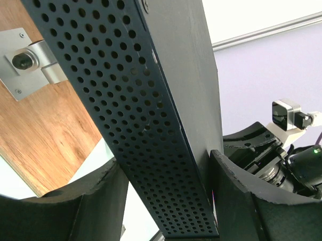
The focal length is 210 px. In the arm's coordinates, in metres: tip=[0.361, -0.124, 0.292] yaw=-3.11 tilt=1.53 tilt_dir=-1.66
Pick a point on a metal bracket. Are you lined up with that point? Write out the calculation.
Metal bracket: at (29, 60)
Where the gripper would land if it went straight down: (169, 153)
Offset right in the image ≈ -0.010 m
Offset up in the image ≈ 0.193 m
Image right, in the arm's axes = (cos(yaw), sin(yaw)) = (cos(-3.11), sin(-3.11)) = (-1.000, -0.032)
Image up, in the arm's axes = (-sin(yaw), cos(yaw)) = (0.032, -1.000)
Move = offset right * image right + offset up * image up = -0.010 * (-1.000, -0.032) + 0.193 * (0.032, -1.000) = (0.016, -0.193) m
New position = tip + move = (0.361, -0.124) + (0.016, -0.193) = (0.377, -0.317) m
Distance to move = sqrt(0.016^2 + (-0.193)^2) = 0.194 m
Lined up (within 0.02 m)? 0.194 >= 0.02, so no
